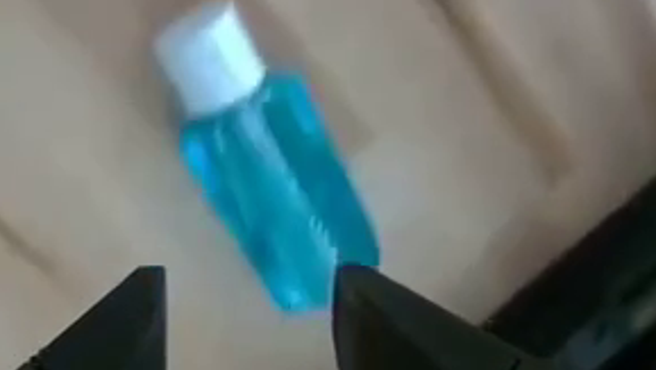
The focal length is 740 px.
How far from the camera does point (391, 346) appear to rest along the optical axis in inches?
3.64

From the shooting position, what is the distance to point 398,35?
21.3 cm

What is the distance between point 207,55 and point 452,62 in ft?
0.260

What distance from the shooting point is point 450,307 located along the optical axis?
0.257 meters

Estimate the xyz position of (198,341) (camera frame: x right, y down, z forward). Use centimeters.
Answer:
(-4.1, 4.9, 22.8)

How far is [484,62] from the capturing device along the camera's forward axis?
0.226 meters

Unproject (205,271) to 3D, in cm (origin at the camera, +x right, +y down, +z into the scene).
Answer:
(-3.7, 2.6, 21.9)

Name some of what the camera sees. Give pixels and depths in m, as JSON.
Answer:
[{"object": "white cap", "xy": [209, 60], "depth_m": 0.176}]

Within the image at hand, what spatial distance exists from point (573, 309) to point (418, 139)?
0.078m

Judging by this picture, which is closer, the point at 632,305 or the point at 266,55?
the point at 266,55

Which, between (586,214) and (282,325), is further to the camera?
(586,214)

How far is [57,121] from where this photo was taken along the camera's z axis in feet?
0.613

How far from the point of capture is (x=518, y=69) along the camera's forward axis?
0.230 metres

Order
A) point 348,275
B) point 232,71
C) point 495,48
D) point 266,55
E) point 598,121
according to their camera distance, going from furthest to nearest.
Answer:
1. point 598,121
2. point 495,48
3. point 266,55
4. point 232,71
5. point 348,275

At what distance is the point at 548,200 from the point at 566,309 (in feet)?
0.116

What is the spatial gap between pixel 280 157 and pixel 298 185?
1.0 centimetres

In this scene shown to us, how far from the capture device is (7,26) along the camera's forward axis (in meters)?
0.173

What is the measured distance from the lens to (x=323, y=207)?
0.672ft
